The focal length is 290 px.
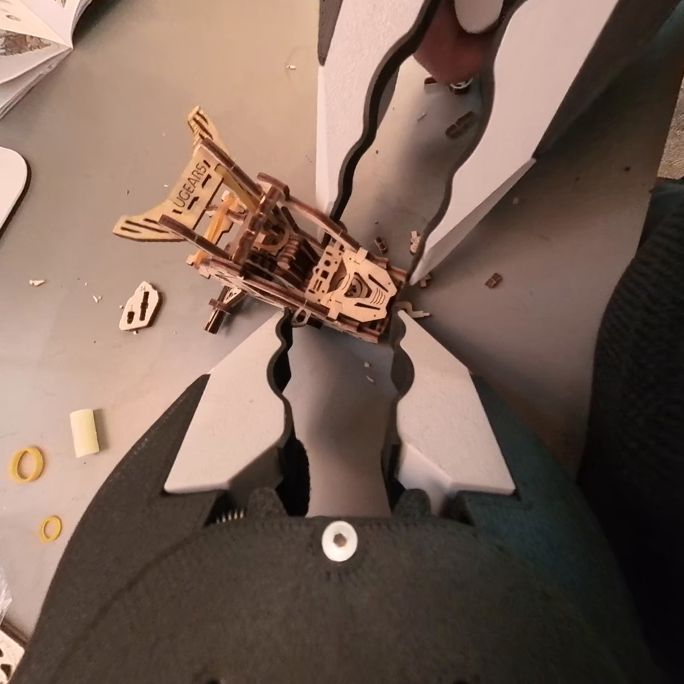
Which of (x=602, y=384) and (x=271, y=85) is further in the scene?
(x=271, y=85)

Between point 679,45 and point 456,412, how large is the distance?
24.9 cm

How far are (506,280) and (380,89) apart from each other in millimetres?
103

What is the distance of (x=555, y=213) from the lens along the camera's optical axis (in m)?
0.151

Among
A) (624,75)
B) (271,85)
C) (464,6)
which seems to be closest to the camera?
(464,6)

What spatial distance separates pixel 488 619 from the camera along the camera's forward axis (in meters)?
0.041

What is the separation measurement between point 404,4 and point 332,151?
45 mm

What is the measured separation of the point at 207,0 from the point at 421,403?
34.1 cm

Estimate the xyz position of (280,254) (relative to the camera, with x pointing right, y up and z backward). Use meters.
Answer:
(-0.028, 0.040, -0.132)

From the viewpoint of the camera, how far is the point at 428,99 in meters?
0.176

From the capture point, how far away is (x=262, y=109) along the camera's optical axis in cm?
19.5

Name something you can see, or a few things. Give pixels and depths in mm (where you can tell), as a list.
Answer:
- grey table [111,370]: 176 mm
- cream cylinder [86,433]: 163 mm
- booklet [29,37]
- partly built wooden model car [281,255]: 129 mm

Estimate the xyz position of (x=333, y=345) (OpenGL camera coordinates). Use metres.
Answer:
(-0.005, -0.002, -0.157)

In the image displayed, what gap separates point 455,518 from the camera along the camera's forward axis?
0.205 feet

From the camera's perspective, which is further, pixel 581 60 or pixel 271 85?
pixel 271 85

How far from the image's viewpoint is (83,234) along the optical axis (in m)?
0.199

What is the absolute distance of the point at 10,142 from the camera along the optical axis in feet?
0.749

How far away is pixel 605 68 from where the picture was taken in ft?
0.273
